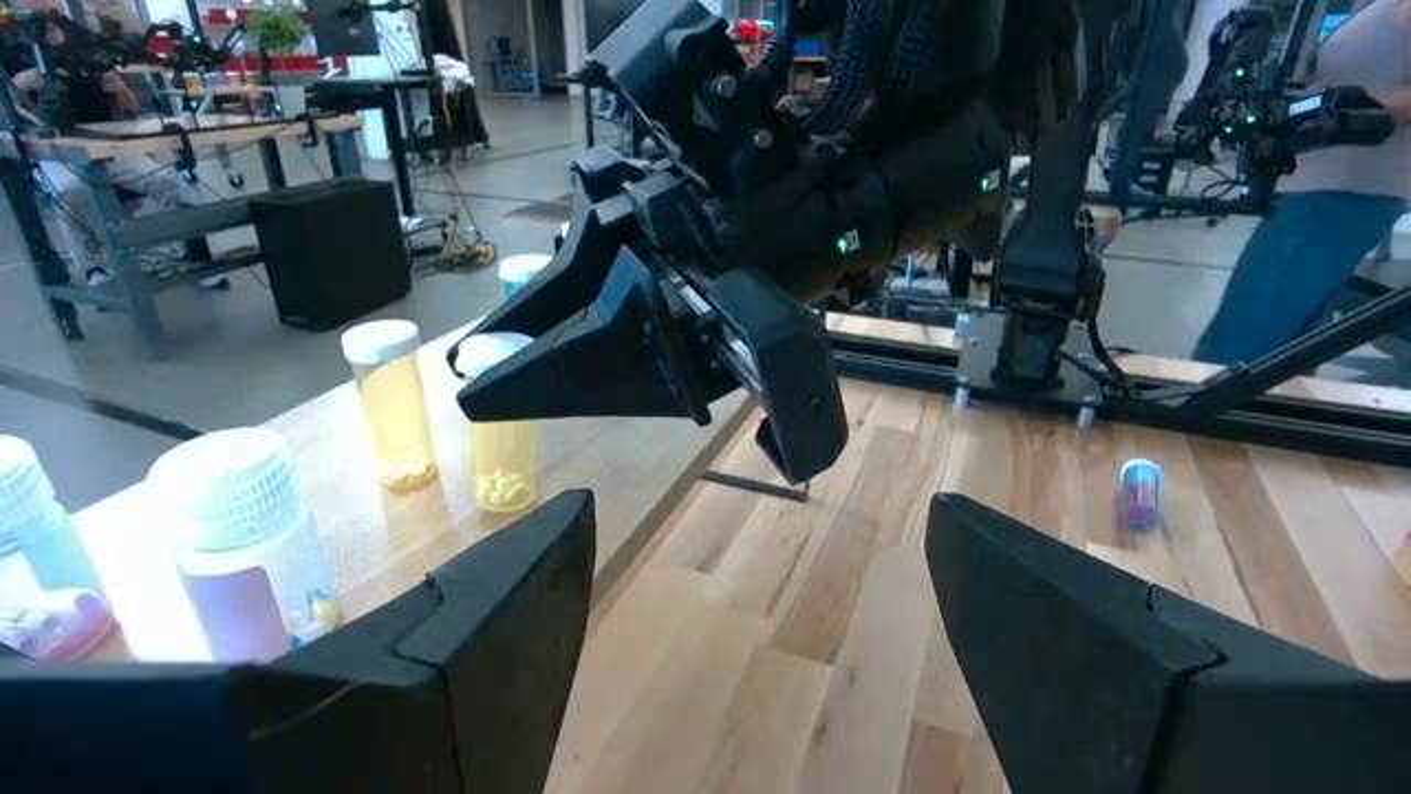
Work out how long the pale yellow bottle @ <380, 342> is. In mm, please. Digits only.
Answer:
65
